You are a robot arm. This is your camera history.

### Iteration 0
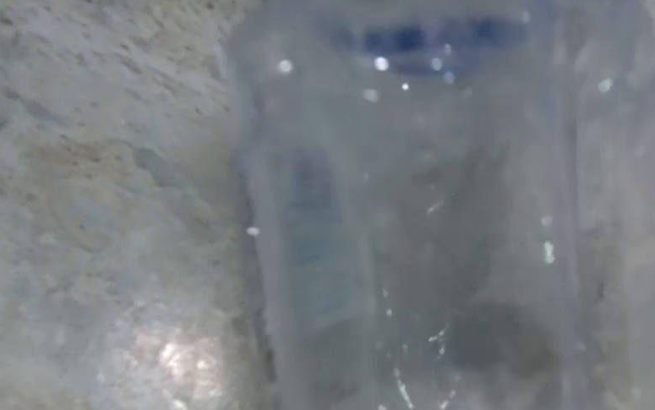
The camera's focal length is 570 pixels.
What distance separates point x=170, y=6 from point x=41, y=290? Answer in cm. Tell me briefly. Around 4.8 cm.
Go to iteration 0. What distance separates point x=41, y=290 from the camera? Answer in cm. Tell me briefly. Roughly 10.8 cm.

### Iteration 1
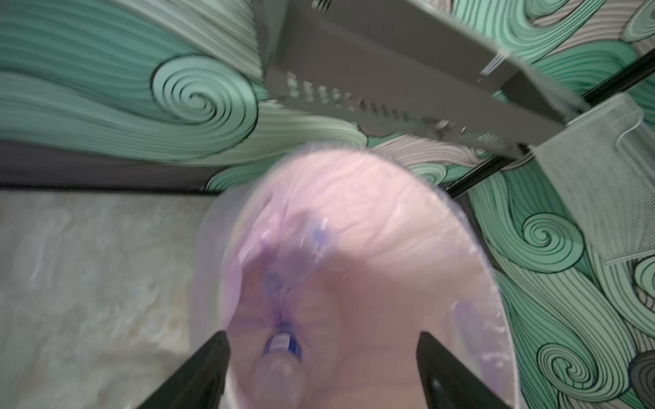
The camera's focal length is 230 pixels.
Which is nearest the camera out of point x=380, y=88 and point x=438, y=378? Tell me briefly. The closer one is point x=438, y=378.
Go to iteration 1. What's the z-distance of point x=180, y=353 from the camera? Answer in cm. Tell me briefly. Roughly 34.0 cm from the viewpoint.
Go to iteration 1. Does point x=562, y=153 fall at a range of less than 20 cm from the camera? No

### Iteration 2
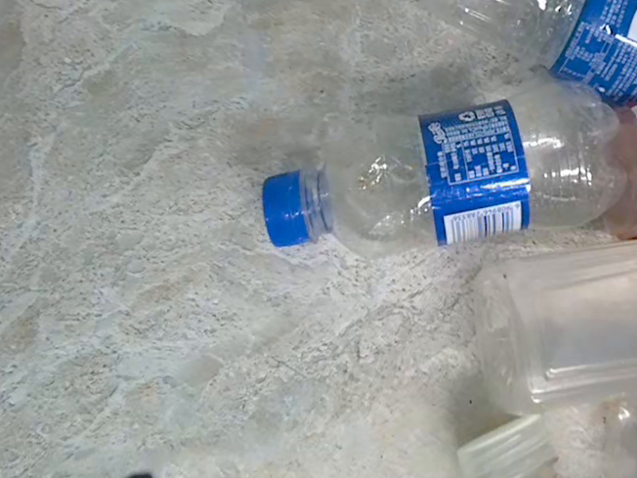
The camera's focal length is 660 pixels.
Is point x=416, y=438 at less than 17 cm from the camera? No
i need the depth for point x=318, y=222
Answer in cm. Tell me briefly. Somewhere near 29.6 cm.
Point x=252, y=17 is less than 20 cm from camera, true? No

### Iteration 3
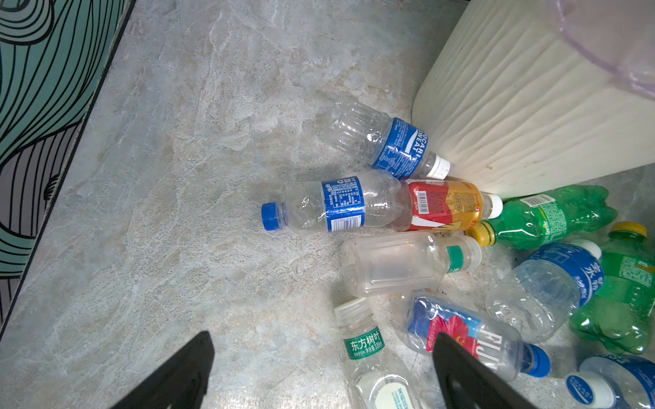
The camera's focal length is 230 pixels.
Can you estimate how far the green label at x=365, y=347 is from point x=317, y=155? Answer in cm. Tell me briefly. Looks like 22.3 cm.
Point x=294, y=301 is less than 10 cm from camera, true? No
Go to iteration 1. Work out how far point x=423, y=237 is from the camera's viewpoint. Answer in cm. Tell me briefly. Maybe 28.1 cm.
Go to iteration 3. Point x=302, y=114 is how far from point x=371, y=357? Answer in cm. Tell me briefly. About 29.5 cm, straight-line.
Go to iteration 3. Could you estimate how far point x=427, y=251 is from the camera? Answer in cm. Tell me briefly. Roughly 24.7 cm from the viewpoint.
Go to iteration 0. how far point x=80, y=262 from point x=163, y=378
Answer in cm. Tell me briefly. approx 2.3 cm
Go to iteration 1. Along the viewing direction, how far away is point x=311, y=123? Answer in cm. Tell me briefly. About 42.0 cm from the camera.
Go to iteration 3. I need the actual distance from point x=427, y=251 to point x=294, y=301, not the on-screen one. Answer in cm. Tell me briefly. About 15.9 cm, straight-line.
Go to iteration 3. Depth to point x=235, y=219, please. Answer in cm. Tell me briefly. Somewhere near 28.4 cm.
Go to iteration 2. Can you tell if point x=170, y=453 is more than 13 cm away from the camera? Yes
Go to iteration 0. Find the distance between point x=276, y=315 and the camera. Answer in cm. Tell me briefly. Roughly 10.5 cm from the viewpoint.
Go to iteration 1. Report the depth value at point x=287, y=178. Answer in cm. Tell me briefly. The camera is 21.0 cm from point x=287, y=178.
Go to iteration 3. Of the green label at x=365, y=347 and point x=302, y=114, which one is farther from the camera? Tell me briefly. Point x=302, y=114, by depth.
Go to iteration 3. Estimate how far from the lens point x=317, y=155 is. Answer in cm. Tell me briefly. Close to 31.8 cm.
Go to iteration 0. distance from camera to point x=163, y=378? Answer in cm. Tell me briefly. About 10.9 cm from the camera.
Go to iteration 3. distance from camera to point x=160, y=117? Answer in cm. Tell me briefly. I'd estimate 30.3 cm.
